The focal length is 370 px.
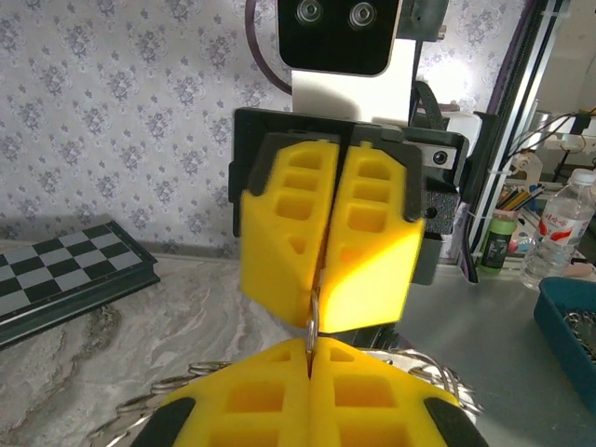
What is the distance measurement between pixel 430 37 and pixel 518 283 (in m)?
0.69

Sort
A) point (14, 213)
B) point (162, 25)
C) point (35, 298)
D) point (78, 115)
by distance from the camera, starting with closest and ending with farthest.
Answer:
1. point (35, 298)
2. point (162, 25)
3. point (78, 115)
4. point (14, 213)

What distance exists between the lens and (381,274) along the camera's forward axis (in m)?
0.10

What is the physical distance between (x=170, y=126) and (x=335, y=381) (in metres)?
0.66

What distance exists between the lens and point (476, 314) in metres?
0.61

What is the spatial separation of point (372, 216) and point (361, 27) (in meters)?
0.07

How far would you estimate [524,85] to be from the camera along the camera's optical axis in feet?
1.82

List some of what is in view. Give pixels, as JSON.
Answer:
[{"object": "thin metal ring", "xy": [313, 328]}]

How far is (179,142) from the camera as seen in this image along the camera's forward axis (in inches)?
26.27

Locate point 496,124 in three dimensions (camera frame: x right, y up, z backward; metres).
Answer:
(0.321, 0.165, -0.599)

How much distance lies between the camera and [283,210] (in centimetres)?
10.8

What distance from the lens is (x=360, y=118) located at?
16.3cm

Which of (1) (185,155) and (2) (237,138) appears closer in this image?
(2) (237,138)

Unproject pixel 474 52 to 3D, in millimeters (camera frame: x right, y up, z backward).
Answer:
(271, 270, -570)

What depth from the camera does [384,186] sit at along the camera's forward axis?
11.2 cm

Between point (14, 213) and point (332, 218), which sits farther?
point (14, 213)

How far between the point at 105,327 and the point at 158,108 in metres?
0.37

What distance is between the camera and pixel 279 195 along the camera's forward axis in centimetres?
10.8
